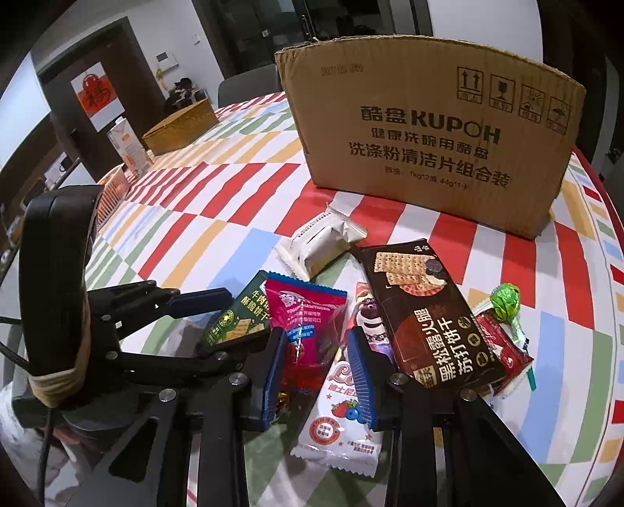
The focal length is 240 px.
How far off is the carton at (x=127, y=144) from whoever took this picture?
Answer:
468 mm.
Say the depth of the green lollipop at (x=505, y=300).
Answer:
Depth: 118 mm.
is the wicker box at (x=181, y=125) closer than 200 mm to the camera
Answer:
no
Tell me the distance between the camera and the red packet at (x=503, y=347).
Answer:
I'd say 105 mm.
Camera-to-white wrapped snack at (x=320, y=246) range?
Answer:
Maybe 177 mm.
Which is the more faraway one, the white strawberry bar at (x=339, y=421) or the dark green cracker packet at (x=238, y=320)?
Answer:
The dark green cracker packet is the more distant one.
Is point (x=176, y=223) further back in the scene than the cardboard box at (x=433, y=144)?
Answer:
yes
